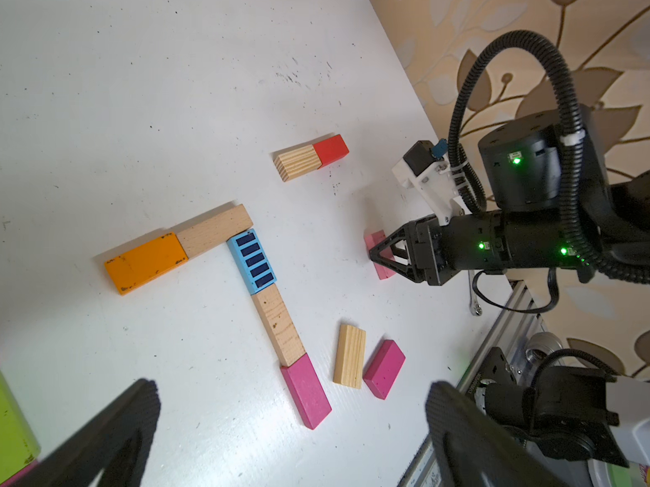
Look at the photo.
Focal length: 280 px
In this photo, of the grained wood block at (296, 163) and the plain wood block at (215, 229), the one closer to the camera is the plain wood block.
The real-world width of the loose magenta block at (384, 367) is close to 0.04 m.
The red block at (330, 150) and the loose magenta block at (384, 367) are 0.27 m apart.
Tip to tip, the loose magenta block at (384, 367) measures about 0.06 m.
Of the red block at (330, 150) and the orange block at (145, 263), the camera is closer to the orange block.
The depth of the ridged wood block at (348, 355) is 0.32 m.
